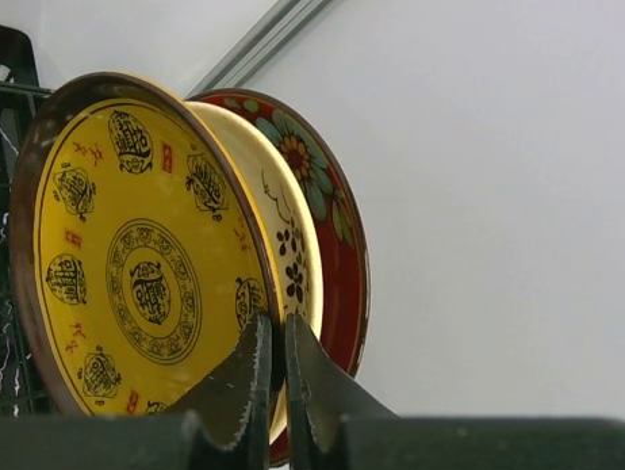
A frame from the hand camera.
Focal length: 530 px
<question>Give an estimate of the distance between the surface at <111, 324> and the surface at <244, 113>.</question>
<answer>9.8 centimeters</answer>
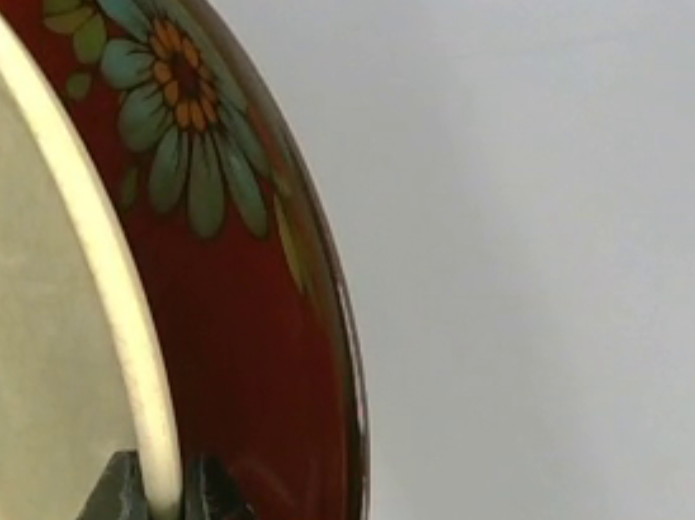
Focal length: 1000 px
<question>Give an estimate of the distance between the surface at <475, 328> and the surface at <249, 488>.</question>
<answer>30.4 centimeters</answer>
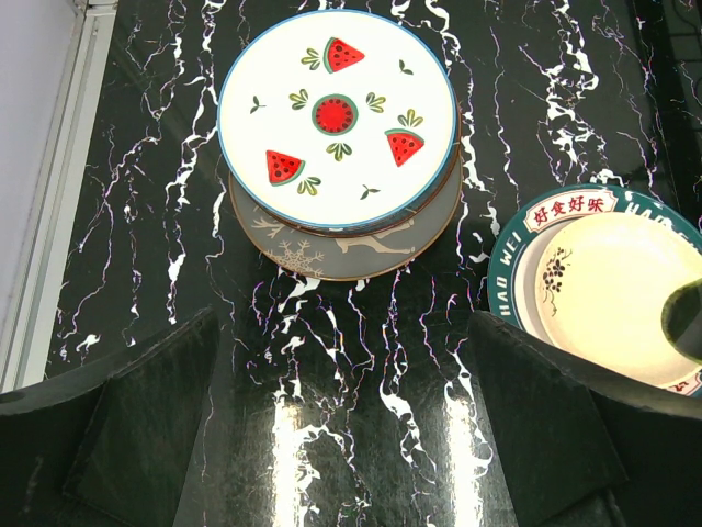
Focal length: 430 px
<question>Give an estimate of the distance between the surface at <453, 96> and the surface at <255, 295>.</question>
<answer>25.0 centimeters</answer>
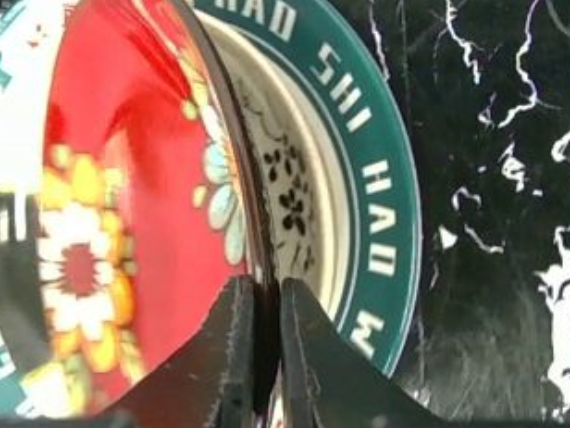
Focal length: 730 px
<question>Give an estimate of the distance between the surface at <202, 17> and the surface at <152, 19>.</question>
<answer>6.8 centimeters</answer>
